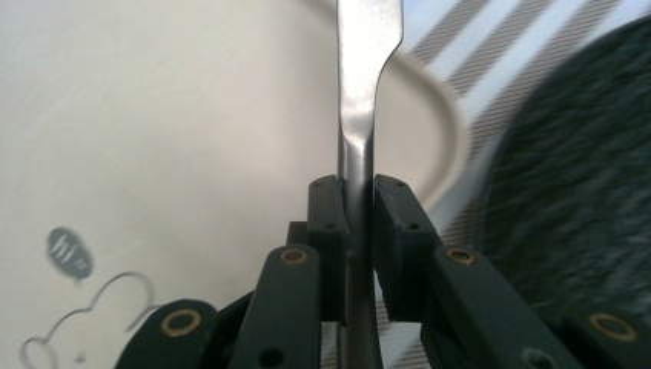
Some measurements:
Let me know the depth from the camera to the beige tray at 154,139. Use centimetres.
17.3
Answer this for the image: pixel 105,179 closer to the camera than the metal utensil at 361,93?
no
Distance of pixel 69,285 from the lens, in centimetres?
16.7
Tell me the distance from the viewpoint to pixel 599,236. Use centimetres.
13.1
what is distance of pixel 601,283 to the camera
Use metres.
0.129
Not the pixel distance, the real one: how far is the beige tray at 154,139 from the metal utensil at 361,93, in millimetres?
127
